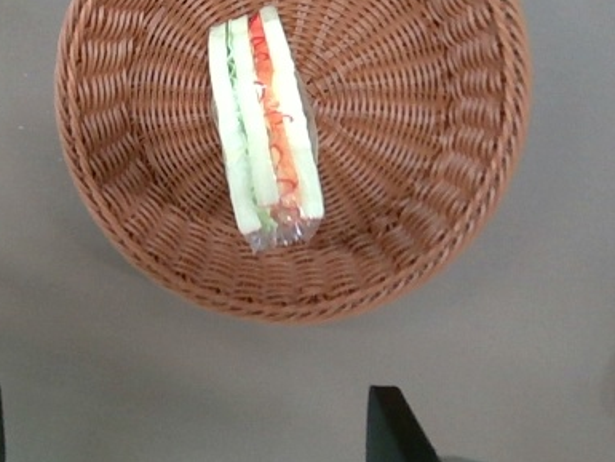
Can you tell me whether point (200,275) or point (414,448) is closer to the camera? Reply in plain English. Point (414,448), it seems.
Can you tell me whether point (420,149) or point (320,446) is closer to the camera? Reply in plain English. Point (420,149), it seems.
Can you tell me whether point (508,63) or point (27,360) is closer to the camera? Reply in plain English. Point (508,63), it seems.
